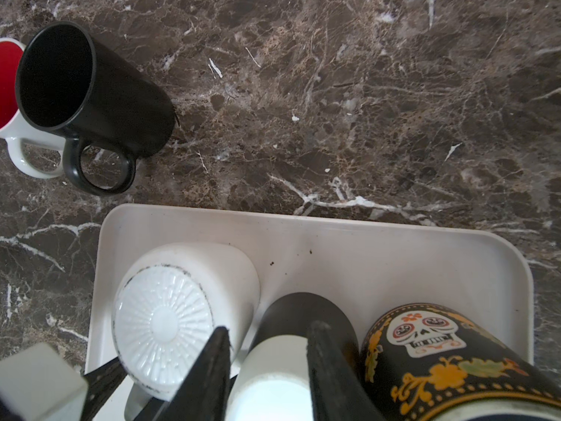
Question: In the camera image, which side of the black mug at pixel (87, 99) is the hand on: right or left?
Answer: right

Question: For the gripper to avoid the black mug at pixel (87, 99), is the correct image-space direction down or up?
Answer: down

